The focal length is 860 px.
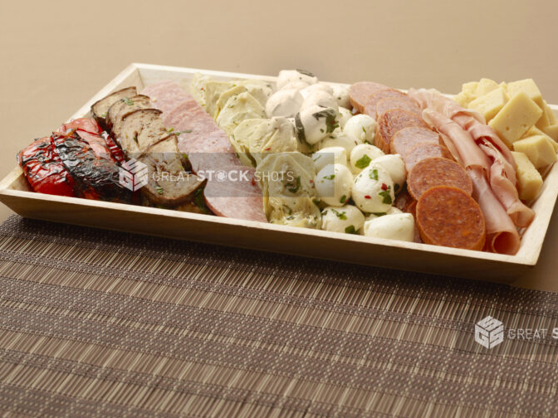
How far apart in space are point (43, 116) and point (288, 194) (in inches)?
46.9

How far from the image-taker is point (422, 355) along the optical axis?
182cm

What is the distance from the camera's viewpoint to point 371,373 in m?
1.77

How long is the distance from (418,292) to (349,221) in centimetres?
23

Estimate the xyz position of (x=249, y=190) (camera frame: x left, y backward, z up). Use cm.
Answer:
(7, -217, 5)

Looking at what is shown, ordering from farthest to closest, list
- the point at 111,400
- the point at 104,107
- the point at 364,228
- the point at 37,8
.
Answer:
the point at 37,8 > the point at 104,107 > the point at 364,228 > the point at 111,400

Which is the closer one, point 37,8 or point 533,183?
point 533,183

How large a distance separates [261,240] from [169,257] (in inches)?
9.2

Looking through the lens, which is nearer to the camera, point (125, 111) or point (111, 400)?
point (111, 400)

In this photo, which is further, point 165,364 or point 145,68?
point 145,68

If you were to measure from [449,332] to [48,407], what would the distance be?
2.78ft

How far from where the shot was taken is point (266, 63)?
133 inches

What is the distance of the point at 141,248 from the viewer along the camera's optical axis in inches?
84.7

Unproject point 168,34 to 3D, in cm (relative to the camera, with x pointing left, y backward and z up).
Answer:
(47, -361, 74)

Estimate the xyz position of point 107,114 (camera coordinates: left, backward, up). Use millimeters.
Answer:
(495, -2461, 274)

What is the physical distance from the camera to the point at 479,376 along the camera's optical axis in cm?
177

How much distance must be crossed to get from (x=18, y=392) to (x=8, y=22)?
8.09 ft

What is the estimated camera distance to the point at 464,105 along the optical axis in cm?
253

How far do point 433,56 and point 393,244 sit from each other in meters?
1.56

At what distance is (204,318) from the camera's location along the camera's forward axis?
192cm

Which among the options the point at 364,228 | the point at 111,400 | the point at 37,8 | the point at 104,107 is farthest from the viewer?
the point at 37,8

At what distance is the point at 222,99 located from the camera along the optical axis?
2505 millimetres

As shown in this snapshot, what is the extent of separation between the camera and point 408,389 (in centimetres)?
173
